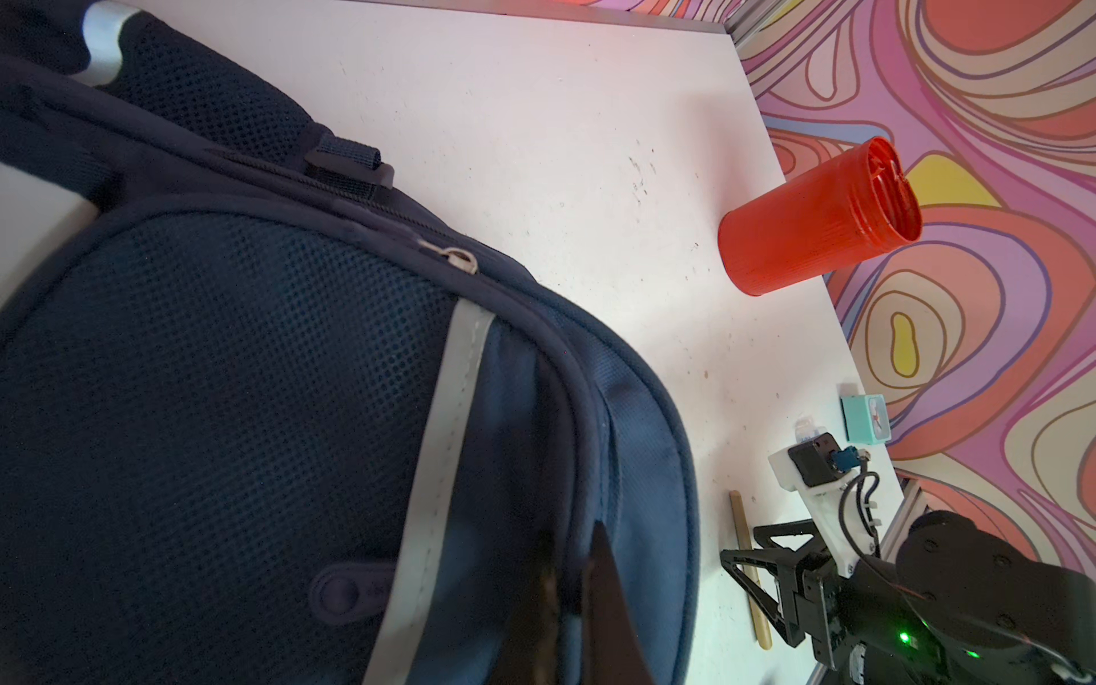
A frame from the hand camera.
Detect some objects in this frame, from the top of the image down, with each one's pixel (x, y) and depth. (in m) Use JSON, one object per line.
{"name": "red plastic cup", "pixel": [858, 205], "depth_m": 0.341}
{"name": "small teal box", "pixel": [867, 420], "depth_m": 0.511}

